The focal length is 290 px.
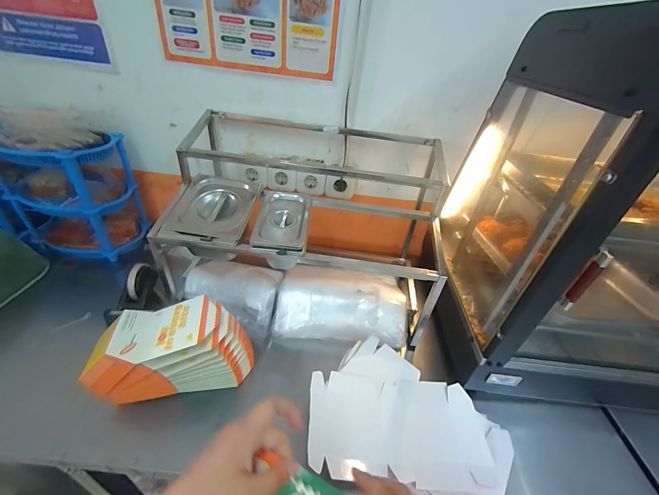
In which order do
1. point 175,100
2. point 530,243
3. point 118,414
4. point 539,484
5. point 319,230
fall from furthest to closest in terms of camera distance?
point 319,230, point 175,100, point 539,484, point 118,414, point 530,243

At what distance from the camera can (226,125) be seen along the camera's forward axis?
0.760 m

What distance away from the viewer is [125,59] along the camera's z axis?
0.702 metres

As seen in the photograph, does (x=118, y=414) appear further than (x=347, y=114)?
No

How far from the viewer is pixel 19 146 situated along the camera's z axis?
62.8 centimetres

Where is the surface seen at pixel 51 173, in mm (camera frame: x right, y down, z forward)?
(-760, -203, 799)

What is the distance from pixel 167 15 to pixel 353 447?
943 mm

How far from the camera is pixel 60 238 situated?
0.847 m

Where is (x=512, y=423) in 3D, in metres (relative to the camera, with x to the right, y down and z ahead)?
(0.417, 0.399, 0.665)

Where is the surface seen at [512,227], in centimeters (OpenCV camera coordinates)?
(48.8, -5.3, 78.1)

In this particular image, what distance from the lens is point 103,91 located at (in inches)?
29.22

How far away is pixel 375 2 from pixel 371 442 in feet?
2.788

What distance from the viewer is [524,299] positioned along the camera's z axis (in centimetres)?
45.5

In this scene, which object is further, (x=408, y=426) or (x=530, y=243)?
(x=408, y=426)

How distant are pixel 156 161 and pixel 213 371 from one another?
0.619 m

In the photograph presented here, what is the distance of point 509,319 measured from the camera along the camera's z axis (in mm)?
484

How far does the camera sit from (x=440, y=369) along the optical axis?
0.702 meters

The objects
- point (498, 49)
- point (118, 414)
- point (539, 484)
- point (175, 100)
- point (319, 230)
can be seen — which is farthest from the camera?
point (319, 230)

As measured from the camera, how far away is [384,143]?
0.786 m

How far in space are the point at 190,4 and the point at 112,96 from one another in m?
0.317

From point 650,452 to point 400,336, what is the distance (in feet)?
2.076

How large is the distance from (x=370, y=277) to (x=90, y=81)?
0.858 metres
